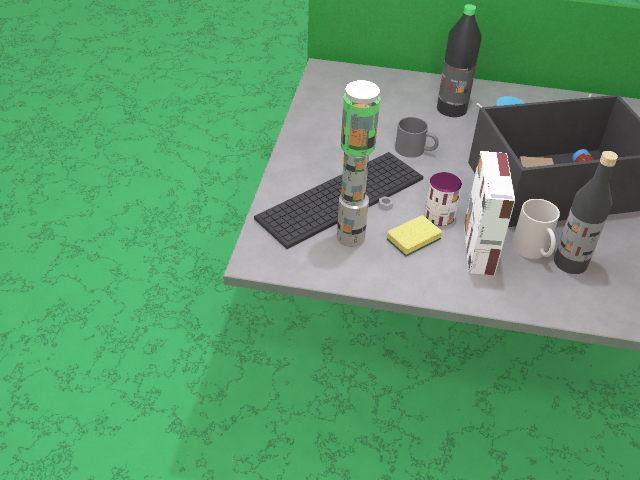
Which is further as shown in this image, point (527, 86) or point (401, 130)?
point (527, 86)

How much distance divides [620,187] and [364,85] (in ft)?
2.351

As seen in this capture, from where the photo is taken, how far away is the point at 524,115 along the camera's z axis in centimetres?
189.4

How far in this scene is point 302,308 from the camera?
2.421m

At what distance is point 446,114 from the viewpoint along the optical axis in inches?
83.87

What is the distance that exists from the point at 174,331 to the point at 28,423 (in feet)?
1.613

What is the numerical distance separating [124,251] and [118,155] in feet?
1.852

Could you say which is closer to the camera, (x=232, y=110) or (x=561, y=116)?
(x=561, y=116)

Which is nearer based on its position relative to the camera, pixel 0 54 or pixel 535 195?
pixel 535 195

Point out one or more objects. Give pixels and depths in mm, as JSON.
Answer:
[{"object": "mug", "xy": [413, 137], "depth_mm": 1938}]

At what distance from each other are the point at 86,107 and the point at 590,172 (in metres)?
2.256

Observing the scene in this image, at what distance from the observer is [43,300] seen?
240.7 cm

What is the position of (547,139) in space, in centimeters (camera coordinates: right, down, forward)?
(59.7, -26.4, 196.6)

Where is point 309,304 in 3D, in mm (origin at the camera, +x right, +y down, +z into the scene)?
(-34, 209, 2435)

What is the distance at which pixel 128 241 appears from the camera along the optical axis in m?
2.623

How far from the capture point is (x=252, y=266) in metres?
1.662

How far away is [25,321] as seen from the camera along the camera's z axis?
7.678 ft

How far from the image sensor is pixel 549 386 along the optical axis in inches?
87.69
